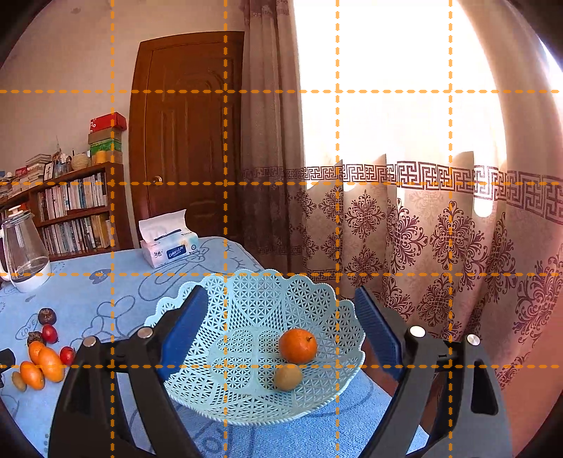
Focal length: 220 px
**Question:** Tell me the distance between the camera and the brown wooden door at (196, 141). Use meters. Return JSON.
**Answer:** {"value_m": 1.286}

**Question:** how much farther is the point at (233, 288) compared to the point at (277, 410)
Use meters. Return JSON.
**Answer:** {"value_m": 0.155}

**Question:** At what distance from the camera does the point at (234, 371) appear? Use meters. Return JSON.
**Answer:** {"value_m": 0.184}

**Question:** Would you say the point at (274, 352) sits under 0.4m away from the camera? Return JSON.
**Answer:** {"value": true}

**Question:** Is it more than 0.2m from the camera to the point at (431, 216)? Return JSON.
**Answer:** {"value": true}

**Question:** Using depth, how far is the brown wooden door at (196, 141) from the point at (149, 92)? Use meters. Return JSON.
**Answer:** {"value_m": 0.558}

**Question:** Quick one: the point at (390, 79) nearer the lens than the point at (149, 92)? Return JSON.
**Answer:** {"value": true}

